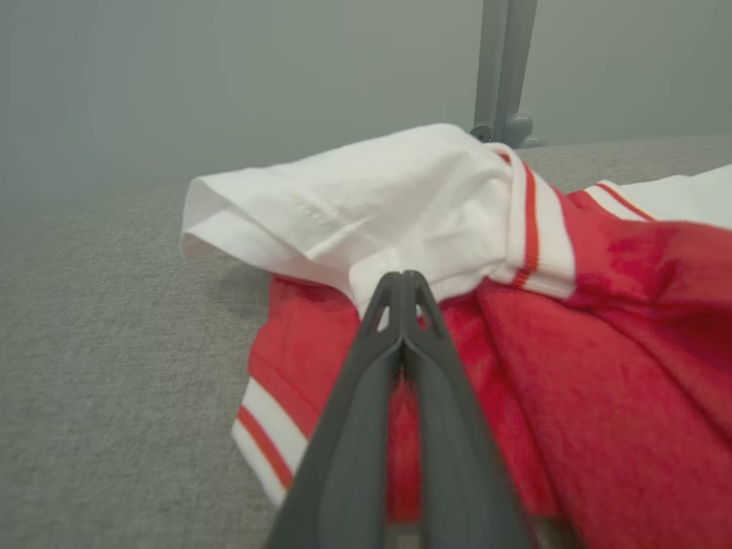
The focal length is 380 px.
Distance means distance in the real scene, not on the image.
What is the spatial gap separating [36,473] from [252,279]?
9.1 cm

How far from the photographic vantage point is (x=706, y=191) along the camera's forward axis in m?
0.17

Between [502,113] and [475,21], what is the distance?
0.421 ft

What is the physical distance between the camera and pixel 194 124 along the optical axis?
494mm

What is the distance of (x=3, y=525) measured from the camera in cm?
10.4

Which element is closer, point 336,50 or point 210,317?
point 210,317

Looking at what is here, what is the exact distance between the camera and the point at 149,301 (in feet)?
0.53

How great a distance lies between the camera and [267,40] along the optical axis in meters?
0.43

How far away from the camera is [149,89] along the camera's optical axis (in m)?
0.46

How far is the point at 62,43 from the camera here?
0.42 meters

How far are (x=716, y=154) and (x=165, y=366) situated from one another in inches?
12.79

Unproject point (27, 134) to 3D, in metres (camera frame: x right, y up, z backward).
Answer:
(-0.455, 0.188, -0.498)

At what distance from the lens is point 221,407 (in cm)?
12.2

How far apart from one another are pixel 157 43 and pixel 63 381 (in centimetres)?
44.2

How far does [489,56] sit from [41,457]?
533 millimetres

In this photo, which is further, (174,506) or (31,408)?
(31,408)

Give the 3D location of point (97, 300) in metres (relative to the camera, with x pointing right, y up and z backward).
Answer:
(-0.115, -0.011, -0.164)

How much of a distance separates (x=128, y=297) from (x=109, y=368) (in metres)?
0.04

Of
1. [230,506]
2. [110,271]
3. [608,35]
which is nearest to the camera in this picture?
[230,506]

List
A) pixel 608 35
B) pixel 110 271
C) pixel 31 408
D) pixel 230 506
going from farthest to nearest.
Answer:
pixel 608 35 > pixel 110 271 > pixel 31 408 > pixel 230 506

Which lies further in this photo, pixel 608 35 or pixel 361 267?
pixel 608 35

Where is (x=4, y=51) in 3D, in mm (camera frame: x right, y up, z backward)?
(-426, 262, -425)

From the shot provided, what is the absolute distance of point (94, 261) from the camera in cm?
18.6
